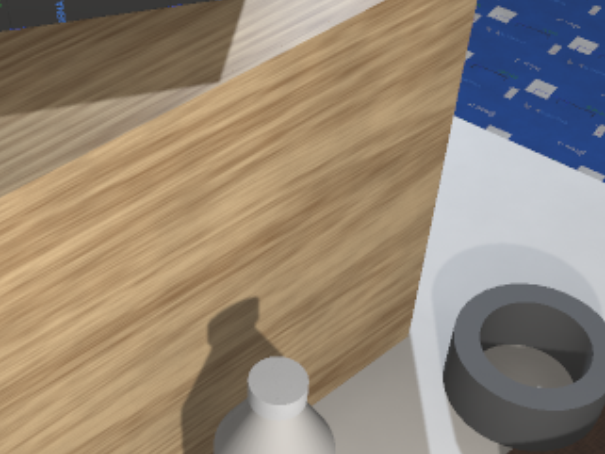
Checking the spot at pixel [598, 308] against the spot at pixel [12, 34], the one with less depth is the spot at pixel [12, 34].
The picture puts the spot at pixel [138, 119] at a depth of 43.5 centimetres.
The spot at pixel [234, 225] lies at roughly 52.5 centimetres from the camera.
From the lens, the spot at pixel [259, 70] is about 47.0 centimetres away.
